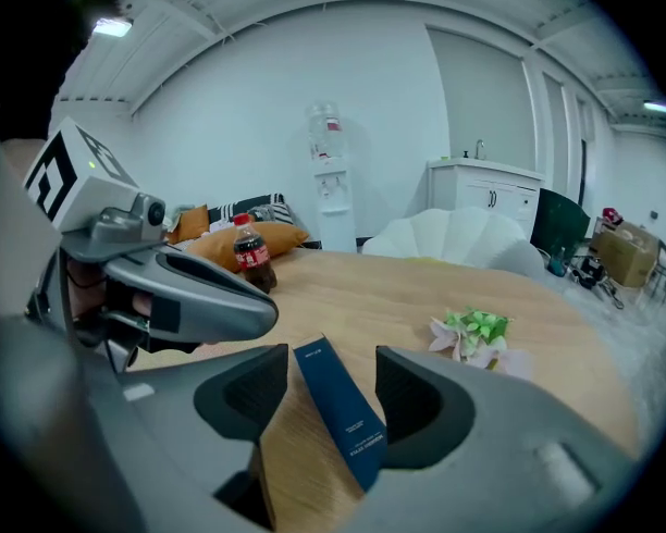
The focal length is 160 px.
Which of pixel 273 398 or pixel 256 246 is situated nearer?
pixel 273 398

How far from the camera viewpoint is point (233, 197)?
158.3 centimetres

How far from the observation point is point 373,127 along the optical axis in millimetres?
1150

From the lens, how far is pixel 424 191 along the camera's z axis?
1338mm

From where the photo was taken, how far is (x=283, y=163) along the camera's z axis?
138.5cm

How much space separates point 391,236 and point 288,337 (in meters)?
0.874

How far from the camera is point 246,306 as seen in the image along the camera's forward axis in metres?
0.087

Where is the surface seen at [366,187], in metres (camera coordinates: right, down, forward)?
(0.303, -0.721, 1.403)

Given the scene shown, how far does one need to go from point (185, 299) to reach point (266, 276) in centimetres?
24.6

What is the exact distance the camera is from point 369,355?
179mm

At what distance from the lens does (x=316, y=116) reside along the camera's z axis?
0.961m

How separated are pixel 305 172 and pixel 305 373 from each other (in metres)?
1.616

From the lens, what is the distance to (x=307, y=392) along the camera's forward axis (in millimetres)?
147

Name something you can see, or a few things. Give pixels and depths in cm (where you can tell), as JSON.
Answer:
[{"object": "dark blue box", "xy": [342, 410]}, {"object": "cola bottle", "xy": [251, 256], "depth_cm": 27.0}]

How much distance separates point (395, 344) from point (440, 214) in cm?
100.1

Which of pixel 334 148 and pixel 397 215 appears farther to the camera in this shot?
pixel 397 215

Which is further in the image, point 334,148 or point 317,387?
point 334,148

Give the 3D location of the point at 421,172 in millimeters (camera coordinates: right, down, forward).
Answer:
(802, -852, 1265)
